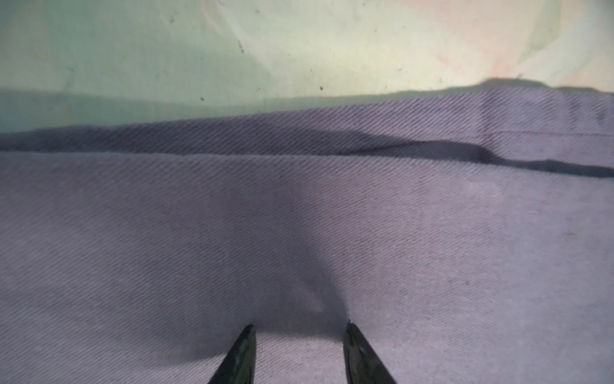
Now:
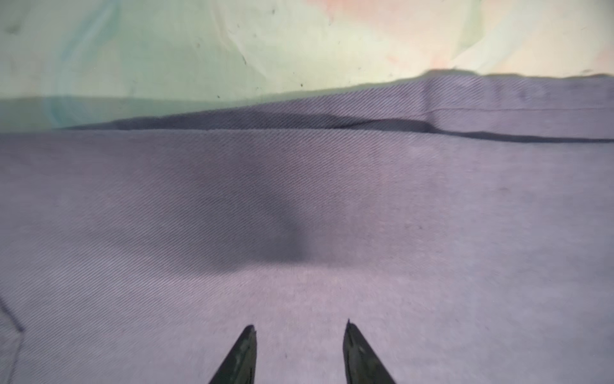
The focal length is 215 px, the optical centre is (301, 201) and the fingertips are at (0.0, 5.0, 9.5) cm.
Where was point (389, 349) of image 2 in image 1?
out of view
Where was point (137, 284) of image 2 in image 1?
[85, 362]
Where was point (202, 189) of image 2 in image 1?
[178, 233]
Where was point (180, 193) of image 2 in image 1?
[144, 239]
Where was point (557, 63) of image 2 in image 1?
out of view
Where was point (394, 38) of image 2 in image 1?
[449, 30]
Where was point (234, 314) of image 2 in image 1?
out of view
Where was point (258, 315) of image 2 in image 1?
out of view
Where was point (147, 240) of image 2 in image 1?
[98, 302]
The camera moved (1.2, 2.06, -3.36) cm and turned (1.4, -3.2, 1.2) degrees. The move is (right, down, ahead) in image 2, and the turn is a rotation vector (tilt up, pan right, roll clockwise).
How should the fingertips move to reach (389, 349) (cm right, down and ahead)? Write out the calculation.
In image 1: out of view, so can't triangulate
Estimated depth ≈ 13.9 cm
Right of the camera ≈ 5.7 cm
Down from the camera ≈ 8.9 cm
Offset = (right, down, depth) - fingertips = (5.7, 8.9, 13.9) - (0.0, 5.0, 9.5) = (5.7, 3.9, 4.4) cm
Between the fingers? no
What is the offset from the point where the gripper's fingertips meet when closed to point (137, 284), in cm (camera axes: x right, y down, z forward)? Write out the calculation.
In image 1: (85, 362)
Lens distortion: small
With the camera's turn undone = (85, 362) rotated by (-1.4, 3.2, -1.2) degrees = (108, 366)
Disparity in y = 366 - 284 = 82 px
Pixels from centre = 366 - 201 = 165 px
Depth = (focal length × move down - pixels from centre × move ahead) / disparity = (215 × 2.06 - 165 × (-3.36)) / 82 = (442.9 - (-554.4)) / 82 = 997.3 / 82 = 12.2 cm
Right of the camera ≈ -9.3 cm
Down from the camera ≈ 4.4 cm
Offset = (right, down, depth) - fingertips = (-9.3, 4.4, 12.2) - (0.0, 5.0, 9.5) = (-9.3, -0.6, 2.7) cm
Between the fingers? no
